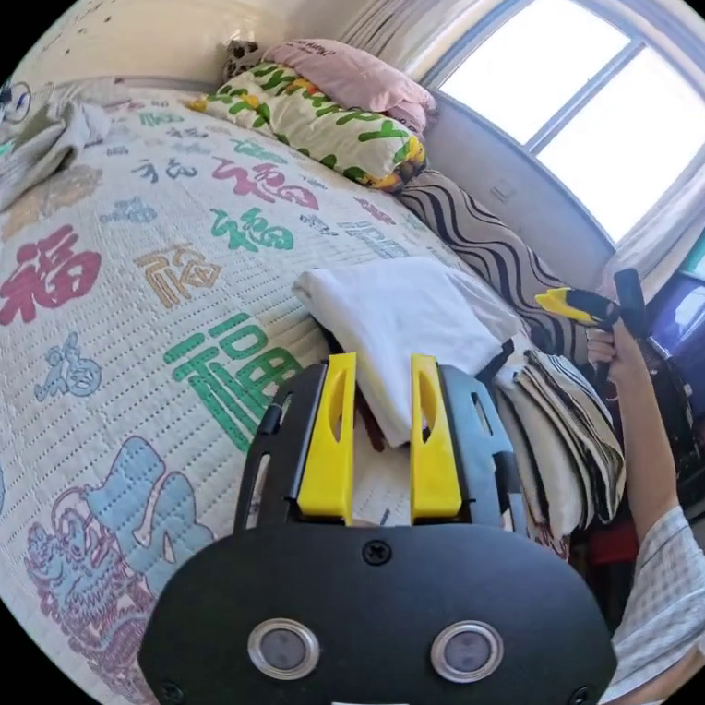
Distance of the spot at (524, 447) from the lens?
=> 31.1 cm
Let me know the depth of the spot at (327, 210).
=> 48.4 cm
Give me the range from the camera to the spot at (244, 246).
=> 28.9 cm
